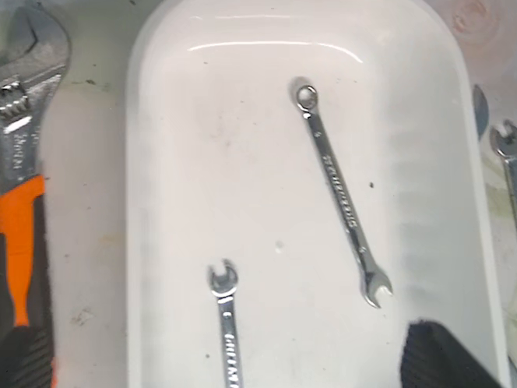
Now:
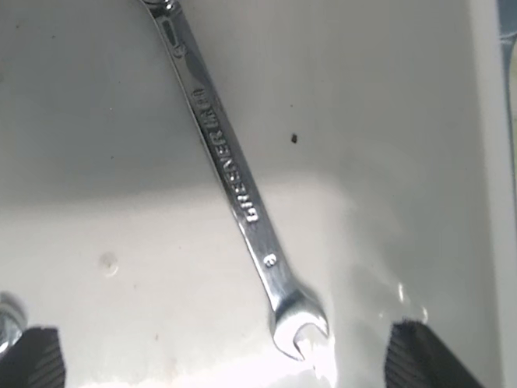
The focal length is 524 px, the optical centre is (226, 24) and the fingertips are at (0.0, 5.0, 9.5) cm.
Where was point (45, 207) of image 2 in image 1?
[247, 212]
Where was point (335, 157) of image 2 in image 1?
[393, 196]
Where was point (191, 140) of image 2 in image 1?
[322, 182]
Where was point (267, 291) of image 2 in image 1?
[360, 267]
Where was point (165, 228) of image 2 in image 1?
[308, 229]
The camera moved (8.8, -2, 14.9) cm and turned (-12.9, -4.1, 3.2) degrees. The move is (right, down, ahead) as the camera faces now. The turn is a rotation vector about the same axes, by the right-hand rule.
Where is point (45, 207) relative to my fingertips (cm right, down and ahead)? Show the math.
Same point in image 1: (247, 212)
Lens distortion: small
Corrected for the turn = (247, 212) rotated by (12.9, 4.1, -3.2) degrees = (290, 85)
Shift in x = 290 - 45 = 245 px
Pixels from centre = 290 - 226 = 64 px
Depth = (focal length · move right - pixels from centre · move ahead) / shift = (524 · 8.8 - 64 · 14.9) / 245 = (4611.2 - 953.6) / 245 = 3657.6 / 245 = 14.9 cm
Right of the camera ≈ -5.1 cm
Down from the camera ≈ 4.8 cm
Offset = (right, down, depth) - fingertips = (-5.1, 4.8, 14.9) - (0.0, 5.0, 9.5) = (-5.1, -0.2, 5.4) cm
Would the fingertips close on that exact spot? no
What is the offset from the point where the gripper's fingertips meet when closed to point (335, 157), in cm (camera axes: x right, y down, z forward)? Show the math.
Same point in image 1: (393, 196)
Lens distortion: small
Corrected for the turn = (393, 196) rotated by (12.9, 4.1, -3.2) degrees = (433, 65)
Shift in x = 433 - 335 = 98 px
Pixels from centre = 433 - 226 = 207 px
Depth = (focal length · move right - pixels from centre · move ahead) / shift = (524 · 8.8 - 207 · 14.9) / 98 = (4611.2 - 3084.3) / 98 = 1526.9 / 98 = 15.6 cm
Right of the camera ≈ 3.2 cm
Down from the camera ≈ 3.7 cm
Offset = (right, down, depth) - fingertips = (3.2, 3.7, 15.6) - (0.0, 5.0, 9.5) = (3.2, -1.3, 6.1) cm
Would the fingertips close on that exact spot? no
